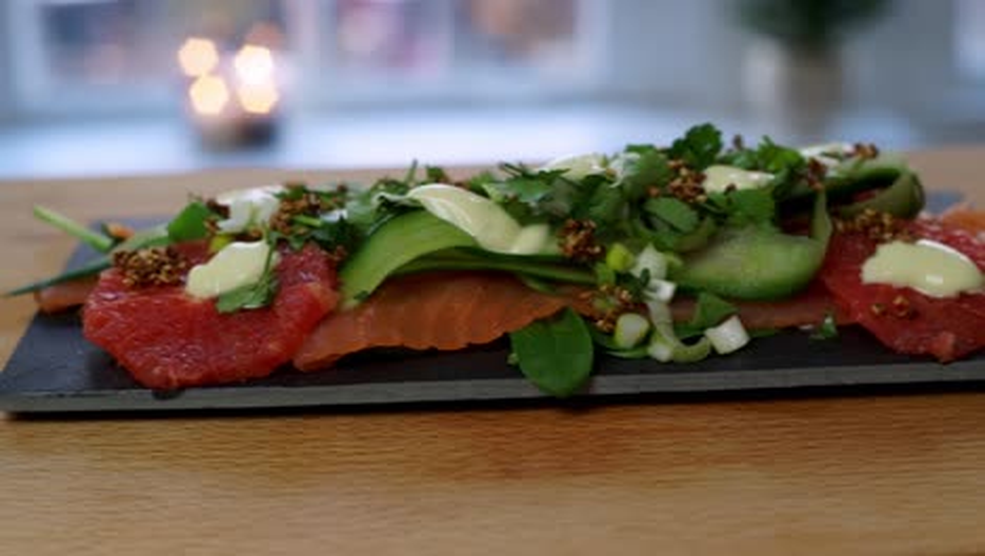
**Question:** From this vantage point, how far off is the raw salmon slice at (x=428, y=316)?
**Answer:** About 64.6 cm

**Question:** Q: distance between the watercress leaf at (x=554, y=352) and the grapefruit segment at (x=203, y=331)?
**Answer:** About 10.5 cm

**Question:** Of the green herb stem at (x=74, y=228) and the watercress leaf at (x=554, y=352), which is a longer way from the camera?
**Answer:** The green herb stem

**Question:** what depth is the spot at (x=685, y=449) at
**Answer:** About 61.0 cm

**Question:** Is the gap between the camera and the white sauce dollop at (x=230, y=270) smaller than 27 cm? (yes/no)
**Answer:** No

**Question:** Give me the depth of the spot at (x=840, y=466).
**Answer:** About 60.1 cm

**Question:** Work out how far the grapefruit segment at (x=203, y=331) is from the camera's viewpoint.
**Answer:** About 64.1 cm

